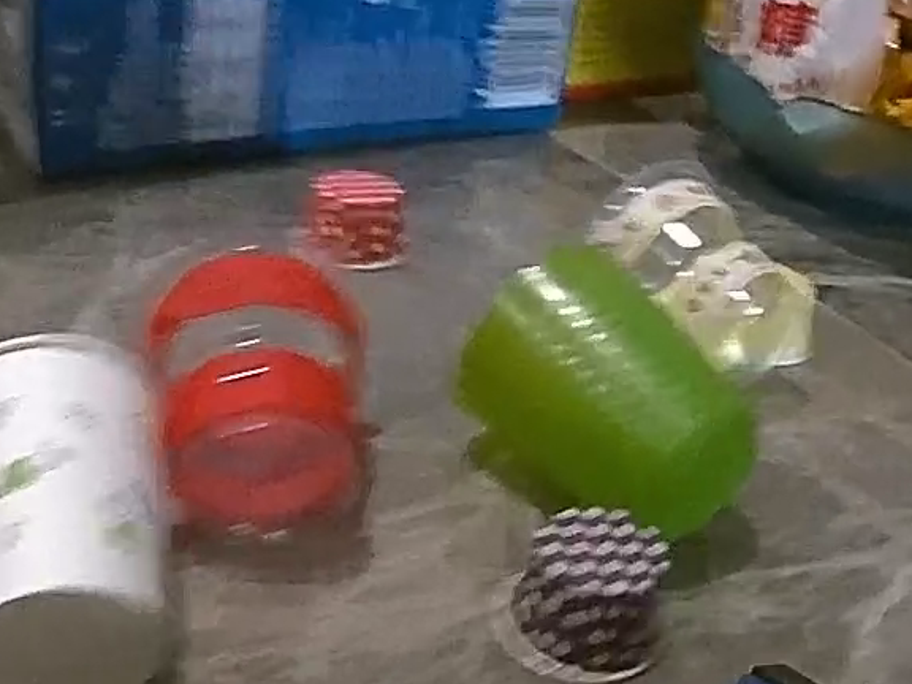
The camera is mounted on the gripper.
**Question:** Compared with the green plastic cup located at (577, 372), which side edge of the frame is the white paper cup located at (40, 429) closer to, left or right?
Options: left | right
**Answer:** left

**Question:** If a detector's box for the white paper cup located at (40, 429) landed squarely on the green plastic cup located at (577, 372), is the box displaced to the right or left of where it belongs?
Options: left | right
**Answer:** right

